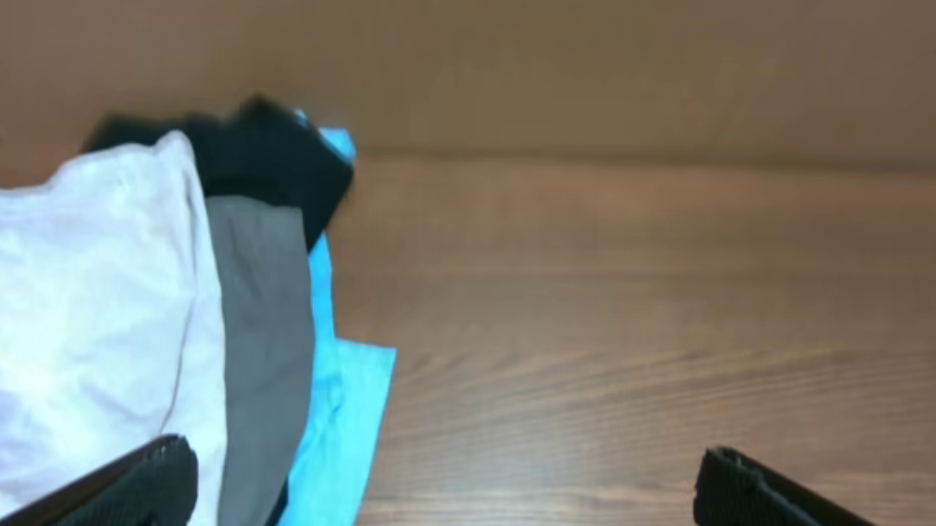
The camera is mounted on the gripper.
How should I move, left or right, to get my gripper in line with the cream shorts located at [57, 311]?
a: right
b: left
b

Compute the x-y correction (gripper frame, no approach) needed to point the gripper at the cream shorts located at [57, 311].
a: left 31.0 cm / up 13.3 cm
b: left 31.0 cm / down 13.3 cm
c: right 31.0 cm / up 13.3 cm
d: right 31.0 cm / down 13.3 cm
b

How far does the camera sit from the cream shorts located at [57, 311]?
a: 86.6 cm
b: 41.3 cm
b

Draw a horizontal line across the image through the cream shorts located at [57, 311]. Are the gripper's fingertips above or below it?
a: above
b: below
b

